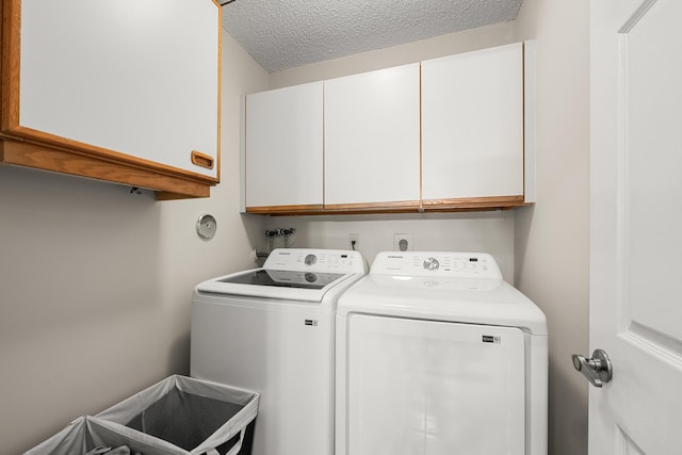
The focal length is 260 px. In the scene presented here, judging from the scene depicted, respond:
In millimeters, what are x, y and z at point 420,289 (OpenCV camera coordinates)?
(353, 275, 1178)

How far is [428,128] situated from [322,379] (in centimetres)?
133

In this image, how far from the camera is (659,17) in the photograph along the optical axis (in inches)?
17.4

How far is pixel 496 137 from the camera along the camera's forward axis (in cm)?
134

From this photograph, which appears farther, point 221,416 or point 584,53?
point 221,416

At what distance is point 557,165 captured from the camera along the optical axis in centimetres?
103

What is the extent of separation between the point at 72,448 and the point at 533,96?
2.38 metres

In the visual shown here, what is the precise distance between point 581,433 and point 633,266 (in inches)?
30.8

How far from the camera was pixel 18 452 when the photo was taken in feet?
2.77

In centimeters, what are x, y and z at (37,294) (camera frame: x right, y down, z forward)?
(-102, 23, 89)

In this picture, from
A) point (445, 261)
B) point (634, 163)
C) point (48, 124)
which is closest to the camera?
point (634, 163)

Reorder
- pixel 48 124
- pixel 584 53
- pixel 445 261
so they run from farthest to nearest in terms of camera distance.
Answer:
pixel 445 261
pixel 584 53
pixel 48 124

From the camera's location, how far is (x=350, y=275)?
1.54 metres

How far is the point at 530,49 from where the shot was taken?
1.28 metres

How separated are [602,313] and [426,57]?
1771mm

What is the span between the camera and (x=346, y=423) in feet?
3.43

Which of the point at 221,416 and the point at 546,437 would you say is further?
the point at 221,416

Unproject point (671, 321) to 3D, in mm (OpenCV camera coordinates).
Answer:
(523, 148, 418)

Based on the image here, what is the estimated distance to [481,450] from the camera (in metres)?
0.90

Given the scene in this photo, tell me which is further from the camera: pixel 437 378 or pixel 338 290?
pixel 338 290

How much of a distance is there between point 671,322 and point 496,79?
1.31 metres

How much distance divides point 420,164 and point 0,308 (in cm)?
174

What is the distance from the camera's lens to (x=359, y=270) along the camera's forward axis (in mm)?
1622
